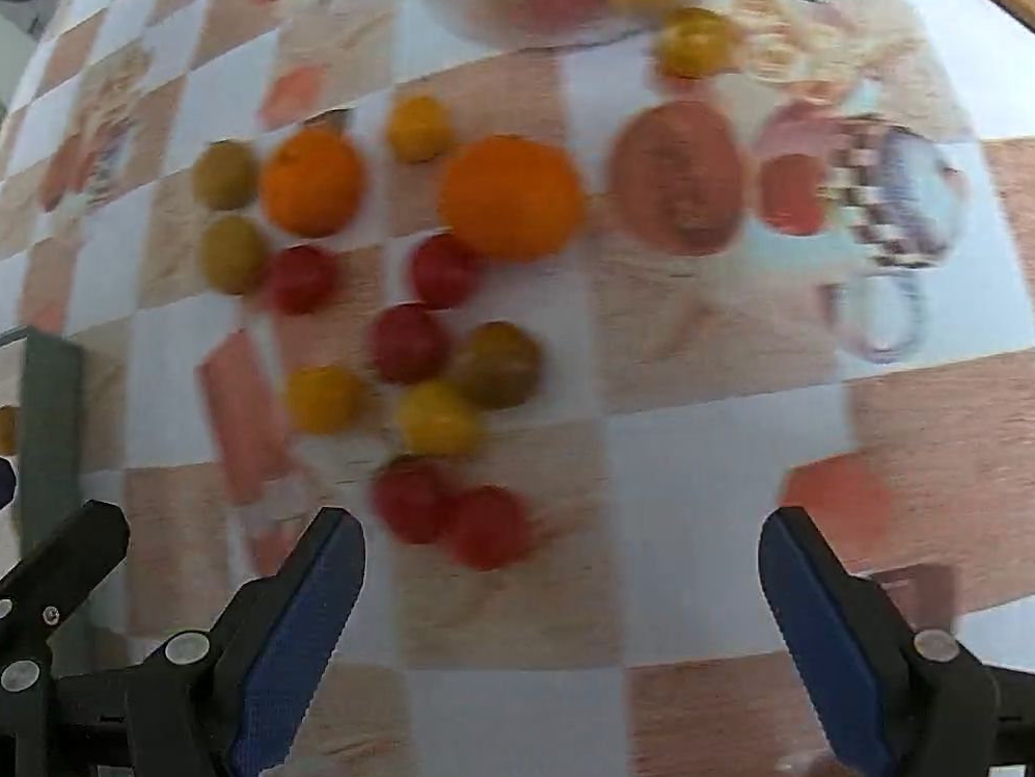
if the fingers only open to 5 centimeters, is the yellow fruit near <433, 419> too wide for them?

No

If the robot picked up the red tomato near <445, 273>, which way would it have to carry it in the image to reach the yellow fruit near <433, 419>, down or up?

Down

